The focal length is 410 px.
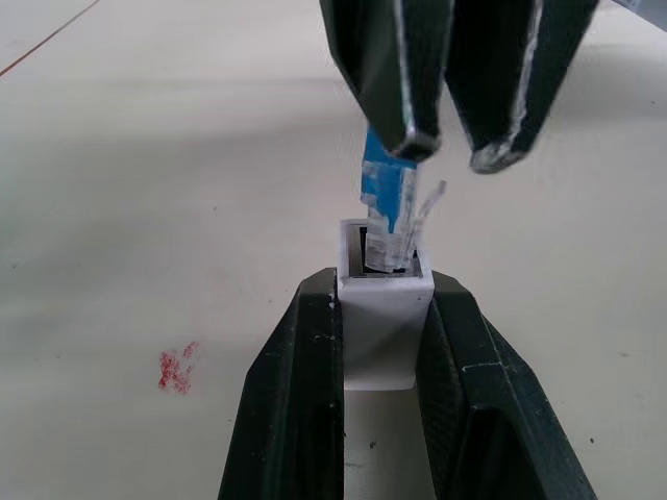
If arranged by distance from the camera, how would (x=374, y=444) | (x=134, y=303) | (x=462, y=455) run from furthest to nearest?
1. (x=134, y=303)
2. (x=374, y=444)
3. (x=462, y=455)

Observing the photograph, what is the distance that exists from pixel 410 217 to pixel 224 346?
6.6 centimetres

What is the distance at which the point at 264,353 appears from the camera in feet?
0.222

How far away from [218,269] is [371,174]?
77 millimetres

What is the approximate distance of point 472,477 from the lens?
6.3 cm

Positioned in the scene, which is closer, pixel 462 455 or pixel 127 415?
pixel 462 455

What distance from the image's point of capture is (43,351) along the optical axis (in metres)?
0.109

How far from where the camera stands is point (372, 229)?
0.073 metres

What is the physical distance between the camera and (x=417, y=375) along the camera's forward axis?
3.30 inches

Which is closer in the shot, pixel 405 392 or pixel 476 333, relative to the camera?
pixel 476 333

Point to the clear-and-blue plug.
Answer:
(388, 214)

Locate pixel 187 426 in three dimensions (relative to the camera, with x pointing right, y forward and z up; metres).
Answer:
(-0.034, 0.096, -0.041)

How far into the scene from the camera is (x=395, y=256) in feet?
0.244

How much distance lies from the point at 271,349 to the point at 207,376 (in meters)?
0.045

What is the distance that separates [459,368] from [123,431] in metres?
0.080

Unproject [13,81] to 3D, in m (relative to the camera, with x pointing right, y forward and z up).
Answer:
(-0.180, 0.228, 0.096)

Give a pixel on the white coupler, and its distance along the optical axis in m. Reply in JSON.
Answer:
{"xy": [386, 314], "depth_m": 0.077}

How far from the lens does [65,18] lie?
0.968 feet

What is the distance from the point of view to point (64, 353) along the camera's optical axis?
0.358 ft
